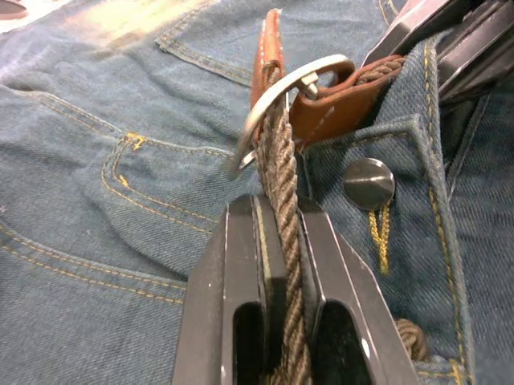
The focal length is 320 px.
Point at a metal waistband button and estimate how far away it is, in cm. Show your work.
Pixel: (369, 182)
Endpoints: (364, 158), (374, 210)
Size in pixels = √((374 − 364)² + (210 − 158)²) = 53 px
Real size ≈ 1.6 cm
Depth = focal length × real size ÷ size in pixels = 320 × 1.6 ÷ 53 = 9.7 cm
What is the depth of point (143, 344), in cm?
10.0
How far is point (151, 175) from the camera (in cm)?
13.3
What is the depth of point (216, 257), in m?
0.067
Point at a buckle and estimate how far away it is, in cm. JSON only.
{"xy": [276, 100], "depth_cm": 8.0}
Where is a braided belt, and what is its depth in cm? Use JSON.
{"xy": [279, 172], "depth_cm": 7.4}
